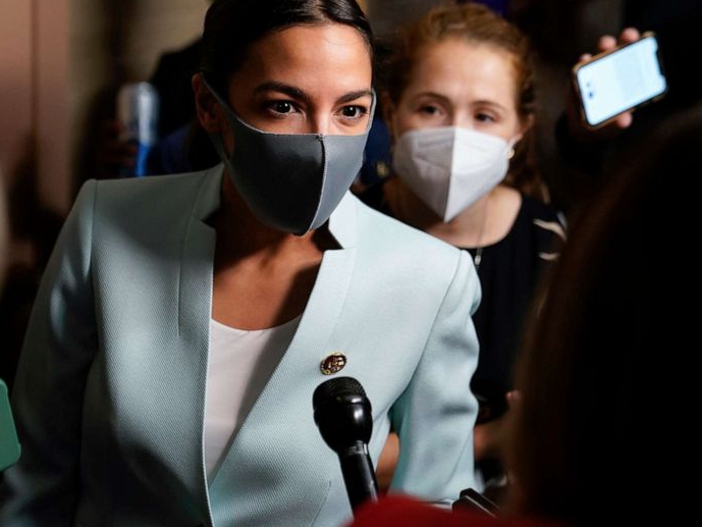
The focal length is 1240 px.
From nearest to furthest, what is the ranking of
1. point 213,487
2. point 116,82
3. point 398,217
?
point 213,487 < point 398,217 < point 116,82

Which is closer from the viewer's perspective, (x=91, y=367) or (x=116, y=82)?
(x=91, y=367)

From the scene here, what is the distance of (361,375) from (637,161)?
948 millimetres

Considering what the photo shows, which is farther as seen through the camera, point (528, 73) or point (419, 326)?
point (528, 73)

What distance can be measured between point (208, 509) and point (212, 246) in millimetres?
383

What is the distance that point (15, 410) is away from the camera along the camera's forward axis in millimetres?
1851

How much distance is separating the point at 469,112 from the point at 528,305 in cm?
41

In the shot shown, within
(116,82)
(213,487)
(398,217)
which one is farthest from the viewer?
(116,82)

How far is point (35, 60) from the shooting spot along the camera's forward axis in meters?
2.49

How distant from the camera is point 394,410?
188 centimetres

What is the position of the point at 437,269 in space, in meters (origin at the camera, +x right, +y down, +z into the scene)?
(0.13, 0.01, 1.87)

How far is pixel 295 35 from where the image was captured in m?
1.77

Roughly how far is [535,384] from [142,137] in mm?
1964

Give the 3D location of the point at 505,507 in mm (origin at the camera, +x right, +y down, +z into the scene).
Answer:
(132, 207, 1053)

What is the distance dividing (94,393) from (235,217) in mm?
339

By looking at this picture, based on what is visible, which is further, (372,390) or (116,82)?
(116,82)

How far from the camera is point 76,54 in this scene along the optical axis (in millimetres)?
2826

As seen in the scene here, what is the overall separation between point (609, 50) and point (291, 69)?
110 centimetres

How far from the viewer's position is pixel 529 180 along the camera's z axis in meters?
2.71

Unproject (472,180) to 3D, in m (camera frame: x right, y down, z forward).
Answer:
(0.23, -0.16, 2.38)

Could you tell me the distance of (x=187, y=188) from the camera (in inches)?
74.7

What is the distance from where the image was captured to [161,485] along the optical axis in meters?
1.72

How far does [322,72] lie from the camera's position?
69.7 inches
